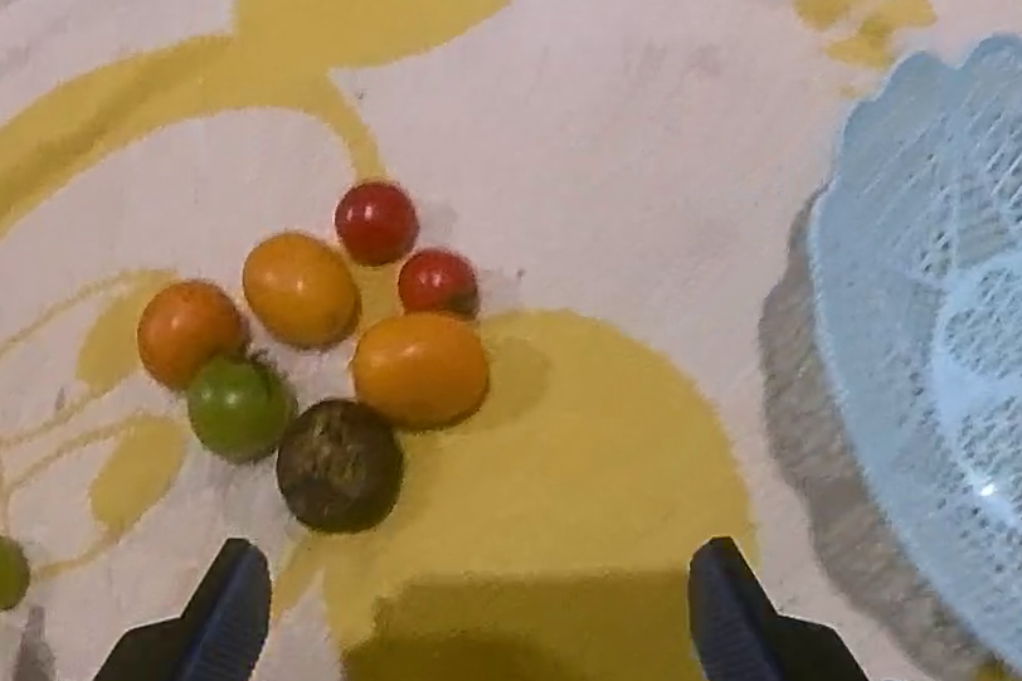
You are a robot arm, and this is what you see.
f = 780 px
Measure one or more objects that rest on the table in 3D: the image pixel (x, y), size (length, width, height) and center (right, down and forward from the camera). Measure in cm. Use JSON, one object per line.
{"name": "red cherry tomato", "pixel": [375, 222], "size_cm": [2.7, 2.2, 1.9], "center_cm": [-4.7, -4.0, 27.0]}

